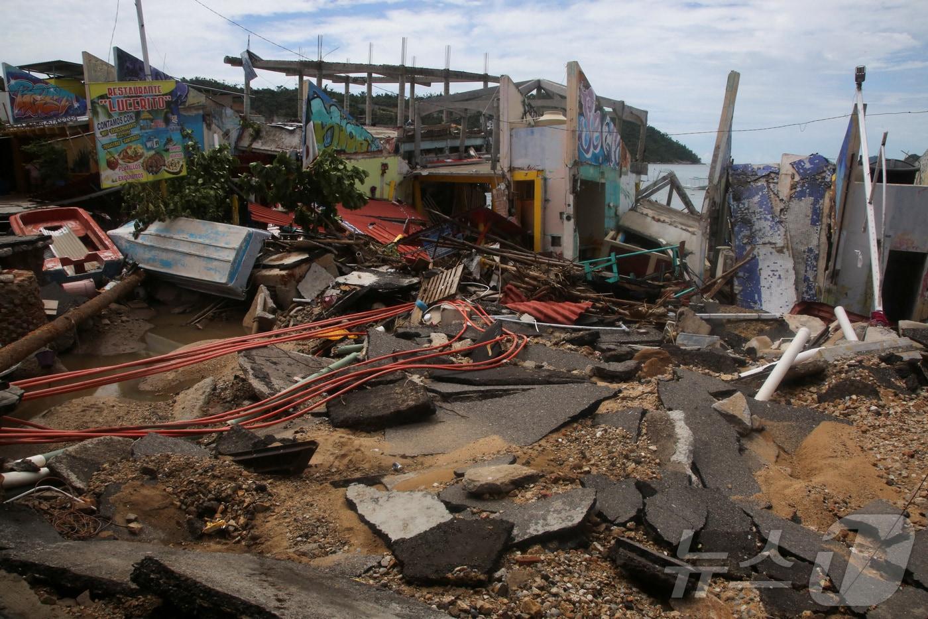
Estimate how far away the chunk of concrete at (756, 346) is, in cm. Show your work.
Opposite edges: (746, 353), (770, 339)
True span ~ 34.8 cm
Span in the image = sqrt((770 - 746)**2 + (353 - 339)**2) = 28 px
Focal length ~ 620 px
Distance from the camera = focal length * true span / span in the image = 620 * 34.8 / 28 = 770.6 cm
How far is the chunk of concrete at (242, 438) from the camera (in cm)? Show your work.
Opposite edges: (214, 448), (261, 437)
True span ~ 36.4 cm
Span in the image = sqrt((261 - 214)**2 + (448 - 437)**2) = 48 px
Distance from the camera = focal length * true span / span in the image = 620 * 36.4 / 48 = 470.2 cm
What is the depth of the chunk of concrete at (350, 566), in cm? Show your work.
Opposite edges: (308, 564), (379, 564)
True span ~ 36.2 cm
Span in the image = 379 - 308 = 71 px
Distance from the camera = focal length * true span / span in the image = 620 * 36.2 / 71 = 316.1 cm
